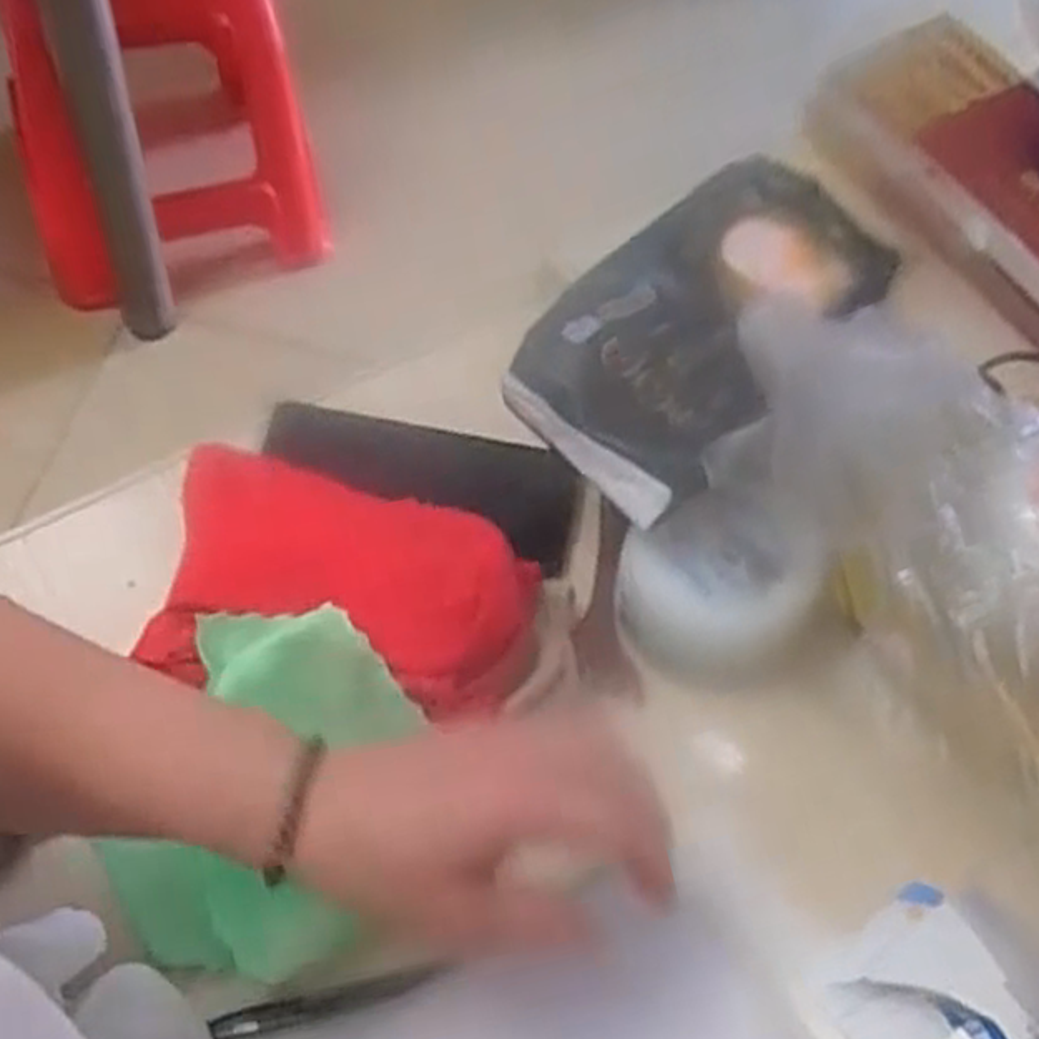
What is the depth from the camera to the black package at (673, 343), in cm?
55.3
